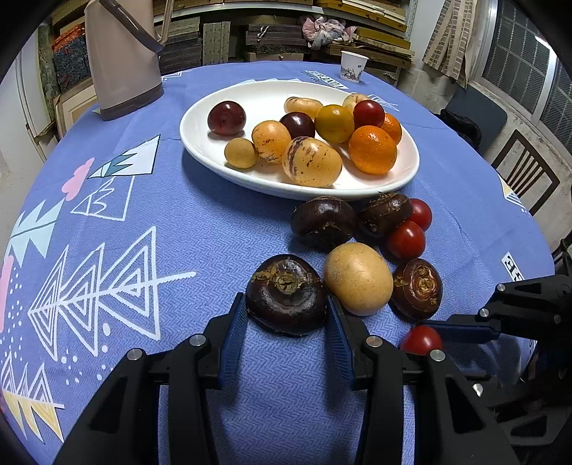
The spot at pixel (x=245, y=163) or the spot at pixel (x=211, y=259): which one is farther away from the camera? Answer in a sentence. Of the two, the spot at pixel (x=245, y=163) and the spot at pixel (x=211, y=259), the farther is the spot at pixel (x=245, y=163).
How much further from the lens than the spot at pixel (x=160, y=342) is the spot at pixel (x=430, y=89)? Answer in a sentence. How much farther the spot at pixel (x=430, y=89) is than the spot at pixel (x=160, y=342) from the camera: 97.1 cm.
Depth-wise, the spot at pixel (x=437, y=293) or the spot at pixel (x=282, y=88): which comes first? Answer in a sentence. Of the spot at pixel (x=437, y=293) and the spot at pixel (x=282, y=88), the one in front from the camera's view is the spot at pixel (x=437, y=293).
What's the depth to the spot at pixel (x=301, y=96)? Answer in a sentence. In this image, the depth of the spot at pixel (x=301, y=96) is roughly 27.7 cm.
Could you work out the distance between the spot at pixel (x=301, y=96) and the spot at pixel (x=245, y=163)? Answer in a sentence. Between the spot at pixel (x=301, y=96) and the spot at pixel (x=245, y=163), the distance is 19.7 cm.
